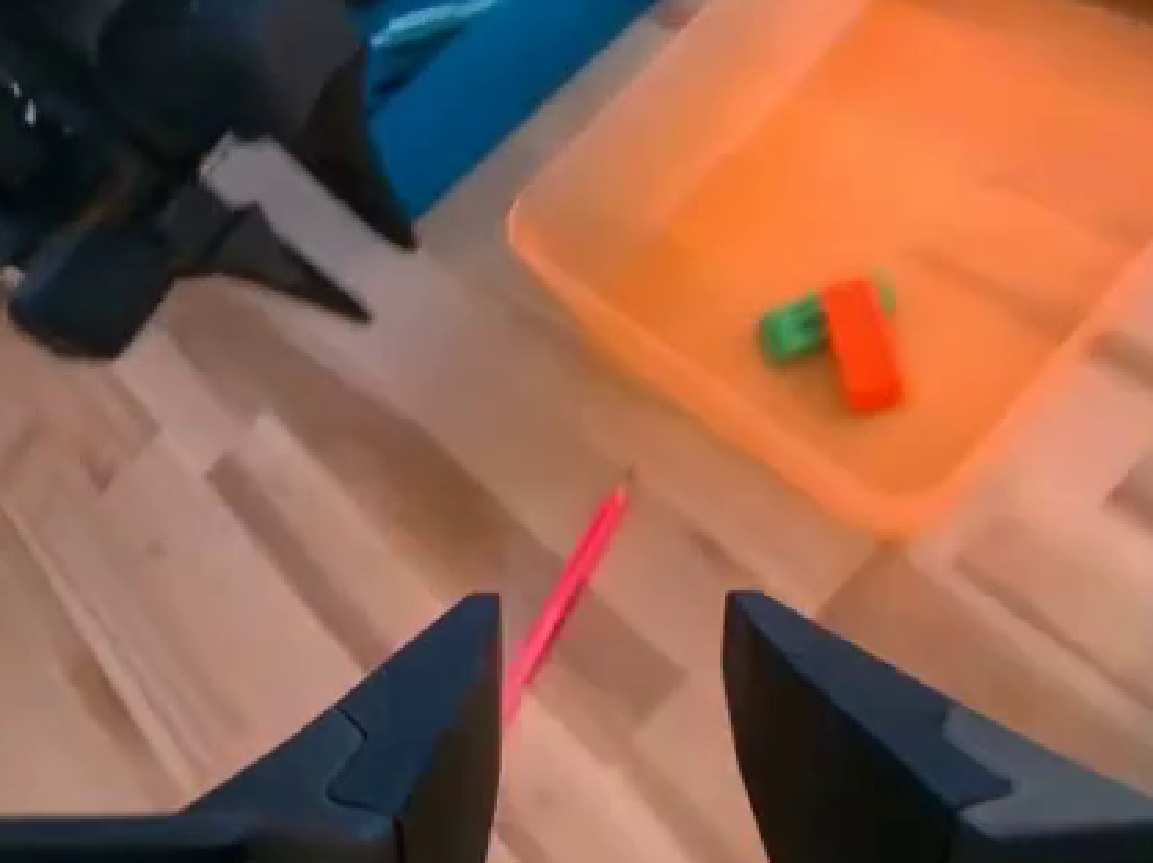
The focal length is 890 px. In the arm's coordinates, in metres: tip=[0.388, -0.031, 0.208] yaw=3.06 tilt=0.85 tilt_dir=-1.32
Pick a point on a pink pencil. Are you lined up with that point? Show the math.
Pink pencil: pixel (566, 599)
Where the gripper would land, going straight down: (798, 791)
Gap right in the image ≈ -0.077 m
Gap up in the image ≈ 0.071 m
Image right, in the arm's axes = (cos(yaw), sin(yaw)) = (cos(3.06), sin(3.06)) = (-0.997, 0.082)
Image up, in the arm's axes = (-sin(yaw), cos(yaw)) = (-0.082, -0.997)
Move = gap right × image right + gap up × image up = -0.077 × (-0.997, 0.082) + 0.071 × (-0.082, -0.997) = (0.071, -0.077) m
Goal = tip + move = (0.388, -0.031) + (0.071, -0.077) = (0.459, -0.108) m
Distance to move = √(0.071² + (-0.077)²) = 0.105 m
Lined up (within 0.02 m)? 0.105 ≥ 0.02, so no
